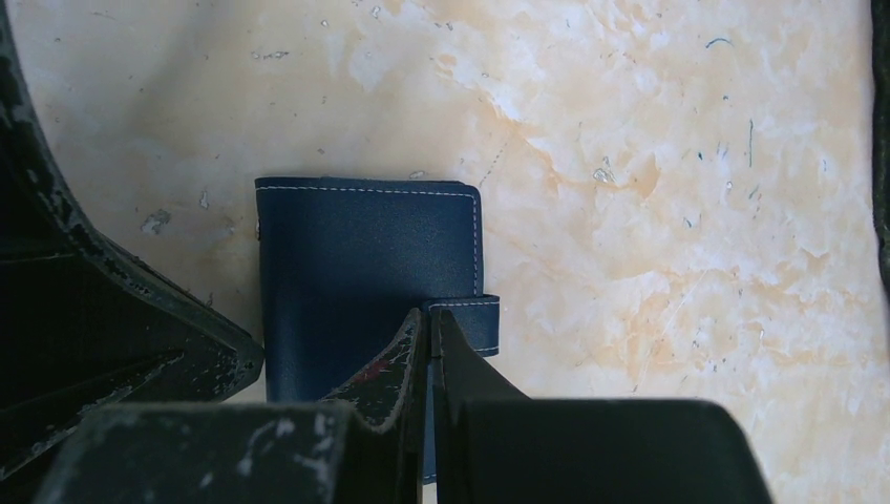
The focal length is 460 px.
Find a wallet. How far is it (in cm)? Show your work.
Pixel: (372, 242)
Edges: (262, 290), (482, 279)
Apparent span = sqrt((482 - 262)**2 + (290 - 279)**2) = 220 px
Physical span ~ 7.4 cm
Distance = focal length * physical span / apparent span = 460 * 7.4 / 220 = 15.5 cm
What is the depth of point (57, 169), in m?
0.062
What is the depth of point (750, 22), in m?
0.236
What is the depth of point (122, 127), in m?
0.133
